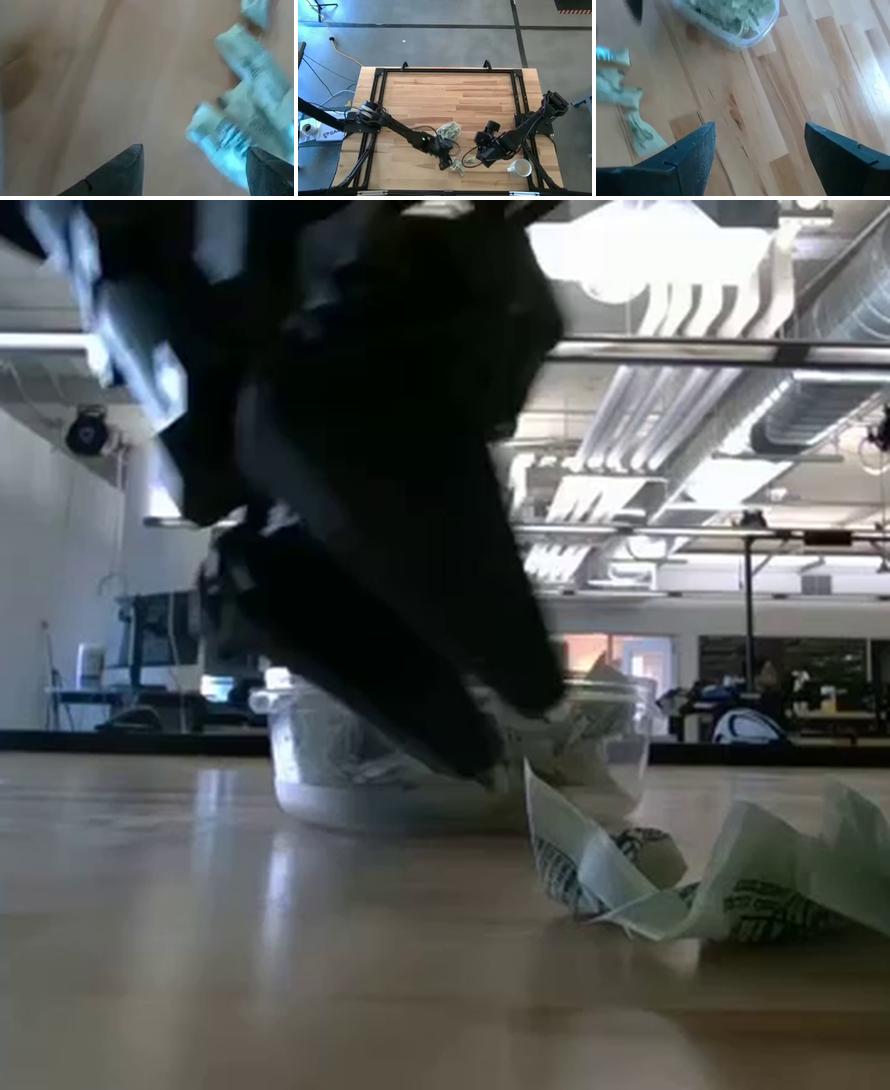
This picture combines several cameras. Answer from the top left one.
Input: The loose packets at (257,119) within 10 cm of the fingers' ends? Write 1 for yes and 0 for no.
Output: 1
